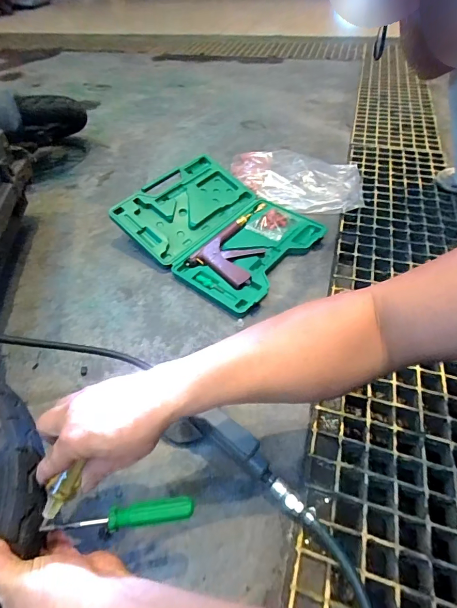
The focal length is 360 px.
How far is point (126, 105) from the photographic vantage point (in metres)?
1.47

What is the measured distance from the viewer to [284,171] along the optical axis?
1.02m

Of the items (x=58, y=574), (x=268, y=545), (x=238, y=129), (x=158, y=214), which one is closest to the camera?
(x=58, y=574)

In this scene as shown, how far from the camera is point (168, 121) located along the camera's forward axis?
135.8 centimetres

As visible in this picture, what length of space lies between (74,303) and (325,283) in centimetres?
53.0

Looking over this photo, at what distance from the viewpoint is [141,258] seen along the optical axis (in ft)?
2.74

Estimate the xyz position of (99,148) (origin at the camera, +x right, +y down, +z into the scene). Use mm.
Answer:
(-455, -555, 1216)

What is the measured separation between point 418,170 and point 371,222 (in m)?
0.34

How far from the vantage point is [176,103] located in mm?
1484

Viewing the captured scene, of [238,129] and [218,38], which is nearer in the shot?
[238,129]

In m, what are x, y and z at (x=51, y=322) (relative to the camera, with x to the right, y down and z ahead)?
(-0.353, 0.032, 0.721)

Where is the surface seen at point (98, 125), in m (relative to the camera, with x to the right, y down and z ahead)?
(-0.503, -0.698, 1.323)

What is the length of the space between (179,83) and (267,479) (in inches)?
68.90

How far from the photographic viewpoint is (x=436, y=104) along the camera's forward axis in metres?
1.43

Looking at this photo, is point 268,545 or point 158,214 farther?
point 158,214

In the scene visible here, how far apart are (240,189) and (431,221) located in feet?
1.60

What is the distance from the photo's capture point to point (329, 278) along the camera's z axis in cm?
79.2

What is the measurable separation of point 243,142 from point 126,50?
4.969 feet

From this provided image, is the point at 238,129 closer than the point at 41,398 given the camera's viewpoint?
No

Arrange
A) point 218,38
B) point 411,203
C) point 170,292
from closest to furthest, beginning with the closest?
point 170,292 < point 411,203 < point 218,38

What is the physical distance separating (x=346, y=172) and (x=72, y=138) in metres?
0.95

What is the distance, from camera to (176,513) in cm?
37.9

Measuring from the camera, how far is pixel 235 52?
221.8cm
